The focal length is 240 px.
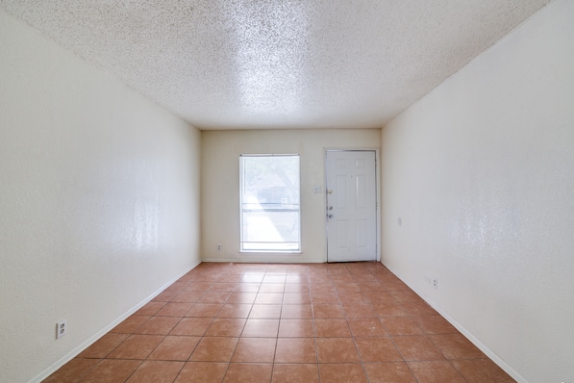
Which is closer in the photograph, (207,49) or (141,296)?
(207,49)

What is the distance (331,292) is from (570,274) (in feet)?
7.48

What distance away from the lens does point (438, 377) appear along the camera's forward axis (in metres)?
1.72

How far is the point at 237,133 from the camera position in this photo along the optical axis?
4.49 metres

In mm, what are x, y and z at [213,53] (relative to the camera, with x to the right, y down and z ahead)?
(-592, -1124, 1972)

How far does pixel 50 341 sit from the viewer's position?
1820 mm

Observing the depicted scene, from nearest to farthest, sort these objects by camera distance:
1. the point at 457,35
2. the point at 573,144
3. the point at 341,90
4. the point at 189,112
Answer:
1. the point at 573,144
2. the point at 457,35
3. the point at 341,90
4. the point at 189,112

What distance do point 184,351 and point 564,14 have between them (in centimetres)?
346

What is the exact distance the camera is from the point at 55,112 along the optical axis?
6.06 feet

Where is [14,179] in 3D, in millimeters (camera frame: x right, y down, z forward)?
(-1731, -78, 1591)

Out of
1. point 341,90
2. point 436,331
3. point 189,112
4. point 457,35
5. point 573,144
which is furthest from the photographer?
point 189,112

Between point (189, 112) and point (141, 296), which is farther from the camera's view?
point (189, 112)

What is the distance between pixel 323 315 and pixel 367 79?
2.51 m

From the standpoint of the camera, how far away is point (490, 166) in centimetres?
185

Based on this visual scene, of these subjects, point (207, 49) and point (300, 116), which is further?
point (300, 116)

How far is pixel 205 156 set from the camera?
179 inches

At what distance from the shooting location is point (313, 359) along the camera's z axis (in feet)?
6.34

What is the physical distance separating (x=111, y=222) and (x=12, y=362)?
1.11 m

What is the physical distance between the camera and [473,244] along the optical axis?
2042 mm

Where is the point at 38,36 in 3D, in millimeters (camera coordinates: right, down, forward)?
(-1722, -1081, 1716)

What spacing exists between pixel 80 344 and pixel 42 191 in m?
1.29

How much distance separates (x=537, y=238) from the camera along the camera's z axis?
1.49m

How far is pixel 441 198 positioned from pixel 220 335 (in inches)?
102
